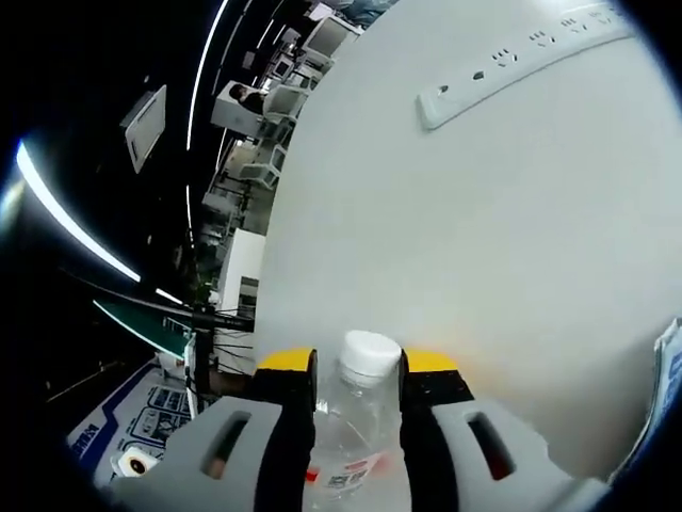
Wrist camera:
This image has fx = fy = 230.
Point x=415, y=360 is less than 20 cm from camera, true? Yes.
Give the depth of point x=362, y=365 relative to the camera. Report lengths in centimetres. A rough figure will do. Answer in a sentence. Measured from the camera, point x=362, y=365 is 10 cm away.
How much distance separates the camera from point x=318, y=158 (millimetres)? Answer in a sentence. The z-distance from the camera to point x=318, y=158 is 347 mm.
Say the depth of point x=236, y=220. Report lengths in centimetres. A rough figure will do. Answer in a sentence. Measured from the camera, point x=236, y=220 is 458 cm away.
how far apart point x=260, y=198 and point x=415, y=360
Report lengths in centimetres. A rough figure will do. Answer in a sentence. The direct distance between point x=260, y=198 and point x=415, y=360 works out to 469 cm.
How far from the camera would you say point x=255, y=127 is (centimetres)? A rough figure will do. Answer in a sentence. The z-distance from the camera to point x=255, y=127 is 401 cm.
